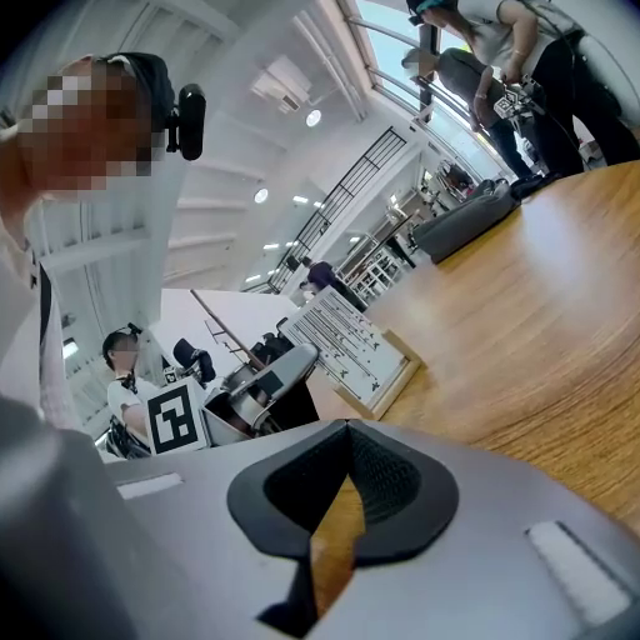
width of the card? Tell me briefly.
I'd estimate 81 millimetres.
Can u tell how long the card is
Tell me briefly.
around 145 millimetres
